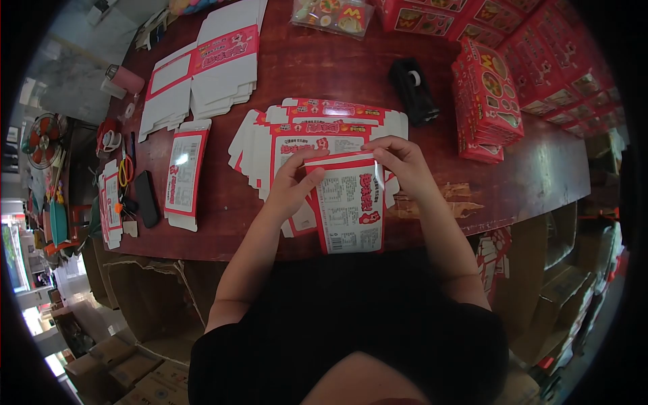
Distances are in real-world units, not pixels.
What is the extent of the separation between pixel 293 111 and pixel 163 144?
40.4cm

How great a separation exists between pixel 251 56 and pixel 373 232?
1.671 feet

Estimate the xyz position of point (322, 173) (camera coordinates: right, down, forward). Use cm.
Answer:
(0.4, -3.5, 30.0)

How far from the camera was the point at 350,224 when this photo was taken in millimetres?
355

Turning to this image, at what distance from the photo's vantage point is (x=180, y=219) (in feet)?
1.447

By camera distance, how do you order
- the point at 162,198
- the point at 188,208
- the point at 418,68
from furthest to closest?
the point at 162,198 > the point at 188,208 > the point at 418,68

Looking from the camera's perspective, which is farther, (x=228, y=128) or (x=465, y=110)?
(x=228, y=128)

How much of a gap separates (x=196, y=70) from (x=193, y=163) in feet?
0.937

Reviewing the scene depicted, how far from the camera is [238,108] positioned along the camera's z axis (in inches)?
17.37

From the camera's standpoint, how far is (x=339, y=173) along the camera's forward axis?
1.006 feet

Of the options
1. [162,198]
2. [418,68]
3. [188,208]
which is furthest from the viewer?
[162,198]

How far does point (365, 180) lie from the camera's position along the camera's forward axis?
0.310m

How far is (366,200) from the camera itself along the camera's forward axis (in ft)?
1.081

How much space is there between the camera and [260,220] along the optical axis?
1.057 ft

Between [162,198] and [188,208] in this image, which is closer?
[188,208]

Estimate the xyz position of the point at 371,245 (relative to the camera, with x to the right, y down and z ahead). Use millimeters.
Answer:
(100, 91, 382)

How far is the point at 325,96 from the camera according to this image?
427mm

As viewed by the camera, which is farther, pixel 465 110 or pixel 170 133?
pixel 170 133

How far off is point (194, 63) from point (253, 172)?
1.353 ft

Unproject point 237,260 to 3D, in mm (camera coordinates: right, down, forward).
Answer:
(-141, 108, 326)

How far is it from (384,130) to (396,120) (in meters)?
0.042

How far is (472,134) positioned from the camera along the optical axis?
338mm

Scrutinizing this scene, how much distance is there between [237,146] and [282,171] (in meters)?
0.195
